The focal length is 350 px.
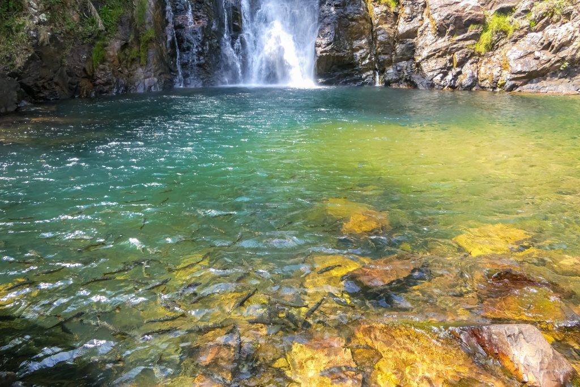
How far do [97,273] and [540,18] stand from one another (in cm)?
2403

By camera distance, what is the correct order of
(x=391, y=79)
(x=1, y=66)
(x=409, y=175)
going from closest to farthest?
(x=409, y=175) → (x=1, y=66) → (x=391, y=79)

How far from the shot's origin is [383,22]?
22391 millimetres

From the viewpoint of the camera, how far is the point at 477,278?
141 inches

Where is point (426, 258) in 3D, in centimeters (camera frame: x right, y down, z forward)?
(158, 75, 402)

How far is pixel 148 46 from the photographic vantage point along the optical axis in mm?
19250

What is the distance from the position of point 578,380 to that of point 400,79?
72.5ft

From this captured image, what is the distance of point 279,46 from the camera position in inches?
908

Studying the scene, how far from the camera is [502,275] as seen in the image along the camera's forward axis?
11.8 feet

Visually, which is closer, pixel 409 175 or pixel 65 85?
pixel 409 175

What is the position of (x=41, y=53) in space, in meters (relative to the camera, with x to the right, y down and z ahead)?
(-10.43, -5.86, 14.51)

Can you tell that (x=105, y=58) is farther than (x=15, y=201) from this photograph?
Yes

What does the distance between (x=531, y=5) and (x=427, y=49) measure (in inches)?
221

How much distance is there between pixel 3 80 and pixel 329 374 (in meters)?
15.6

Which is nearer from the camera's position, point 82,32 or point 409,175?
point 409,175

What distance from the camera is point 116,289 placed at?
3.48 meters

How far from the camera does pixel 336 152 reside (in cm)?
819

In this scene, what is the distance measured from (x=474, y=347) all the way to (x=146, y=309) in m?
2.82

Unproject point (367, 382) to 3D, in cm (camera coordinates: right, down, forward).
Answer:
(55, 134, 245)

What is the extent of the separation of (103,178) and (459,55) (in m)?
20.7

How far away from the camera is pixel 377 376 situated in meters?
2.50

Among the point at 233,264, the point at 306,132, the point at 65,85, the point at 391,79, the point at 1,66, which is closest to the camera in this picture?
the point at 233,264

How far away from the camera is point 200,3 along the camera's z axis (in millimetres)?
21750
